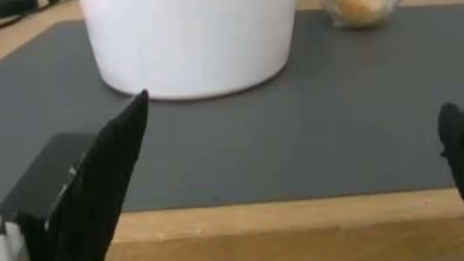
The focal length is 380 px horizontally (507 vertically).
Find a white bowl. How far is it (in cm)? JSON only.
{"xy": [189, 13], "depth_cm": 28.9}
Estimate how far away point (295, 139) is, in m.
0.275
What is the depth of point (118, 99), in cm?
32.9
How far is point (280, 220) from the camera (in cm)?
21.4
